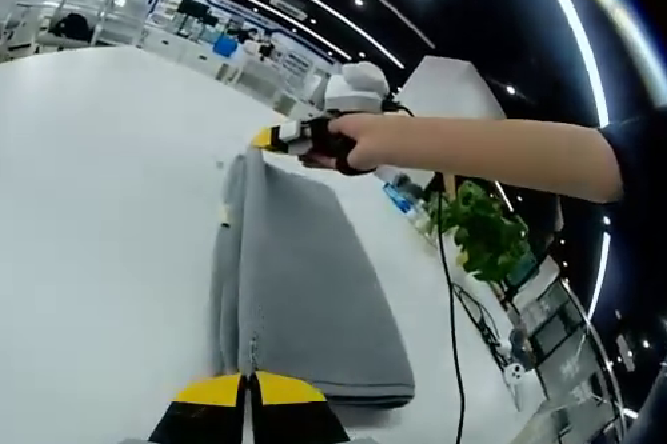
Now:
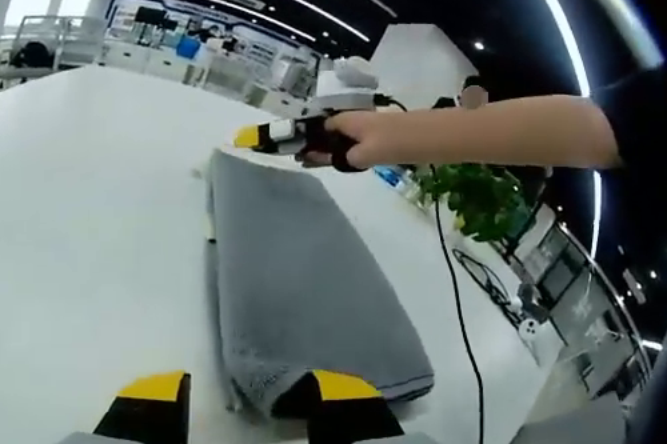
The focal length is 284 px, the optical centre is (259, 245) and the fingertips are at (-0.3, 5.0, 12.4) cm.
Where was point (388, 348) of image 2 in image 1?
[377, 363]
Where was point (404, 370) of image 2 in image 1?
[388, 375]
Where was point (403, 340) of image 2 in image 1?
[392, 358]
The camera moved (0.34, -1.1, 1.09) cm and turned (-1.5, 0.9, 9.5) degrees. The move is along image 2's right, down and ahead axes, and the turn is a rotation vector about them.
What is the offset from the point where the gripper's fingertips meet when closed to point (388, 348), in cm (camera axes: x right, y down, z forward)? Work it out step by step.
Same point in image 1: (377, 363)
Lens distortion: too large to triangulate
Depth by eye ≈ 18.6 cm
Right of the camera ≈ 9.7 cm
Down from the camera ≈ 7.7 cm
Offset = (right, down, depth) - fingertips = (9.7, 7.7, 18.6) - (-0.3, 5.0, 12.4) = (10.0, 2.7, 6.2) cm
Between the fingers? no
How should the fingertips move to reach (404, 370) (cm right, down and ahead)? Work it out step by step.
Same point in image 1: (388, 375)
Lens distortion: too large to triangulate
Depth by eye ≈ 17.3 cm
Right of the camera ≈ 10.6 cm
Down from the camera ≈ 9.1 cm
Offset = (right, down, depth) - fingertips = (10.6, 9.1, 17.3) - (-0.3, 5.0, 12.4) = (10.9, 4.1, 4.9) cm
Between the fingers? no
